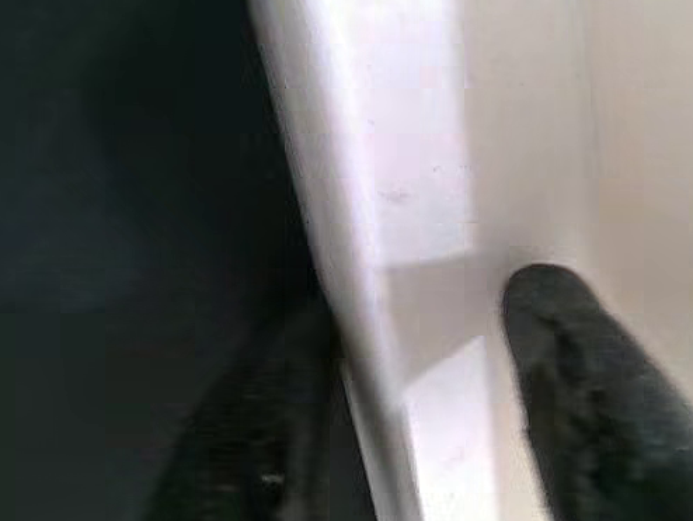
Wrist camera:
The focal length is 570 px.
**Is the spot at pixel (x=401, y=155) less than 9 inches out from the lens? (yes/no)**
Yes

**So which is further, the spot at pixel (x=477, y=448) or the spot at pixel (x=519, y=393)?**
The spot at pixel (x=477, y=448)

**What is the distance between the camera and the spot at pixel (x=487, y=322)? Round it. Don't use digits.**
Four inches

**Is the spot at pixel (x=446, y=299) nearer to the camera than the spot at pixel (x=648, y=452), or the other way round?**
The spot at pixel (x=648, y=452)

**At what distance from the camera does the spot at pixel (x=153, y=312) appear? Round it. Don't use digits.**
Four inches

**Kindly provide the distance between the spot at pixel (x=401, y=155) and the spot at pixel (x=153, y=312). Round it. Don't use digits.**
Two inches

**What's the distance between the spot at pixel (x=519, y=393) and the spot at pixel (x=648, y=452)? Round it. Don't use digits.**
One inch

